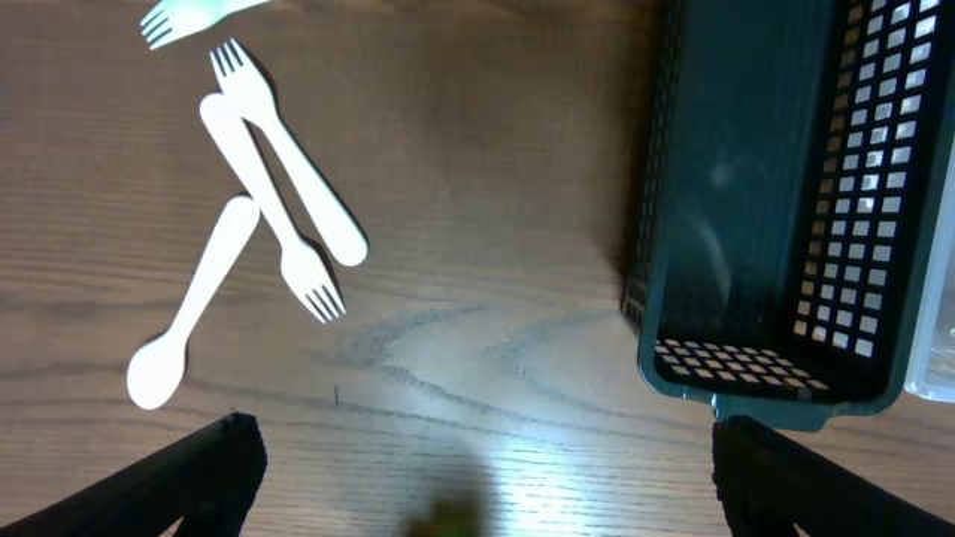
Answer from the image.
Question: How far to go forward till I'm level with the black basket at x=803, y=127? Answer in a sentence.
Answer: The forward distance from the fingertips along the gripper's pointing direction to the black basket is 0.240 metres.

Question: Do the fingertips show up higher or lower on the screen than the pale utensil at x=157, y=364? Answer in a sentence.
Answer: The fingertips are lower in the picture.

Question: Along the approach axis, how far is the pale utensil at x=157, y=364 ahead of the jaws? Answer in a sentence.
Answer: The approach depth from the fingertips to the pale utensil at x=157, y=364 is about 0.190 metres.

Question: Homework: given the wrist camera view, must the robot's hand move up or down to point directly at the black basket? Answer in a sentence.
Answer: From the wrist cam's viewpoint, getting the tool on the black basket means going up.

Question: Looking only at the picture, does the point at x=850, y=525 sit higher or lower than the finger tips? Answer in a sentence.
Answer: In the picture, the point at x=850, y=525 appears lower than the finger tips.

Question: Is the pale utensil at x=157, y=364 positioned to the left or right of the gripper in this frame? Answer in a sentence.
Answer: The pale utensil at x=157, y=364 lies to the gripper's left.

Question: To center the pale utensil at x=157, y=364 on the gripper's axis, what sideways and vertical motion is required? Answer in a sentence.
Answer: The alignment correction needed for the pale utensil at x=157, y=364 in the tool frame is 0.217 metres to the left and 0.127 metres down.

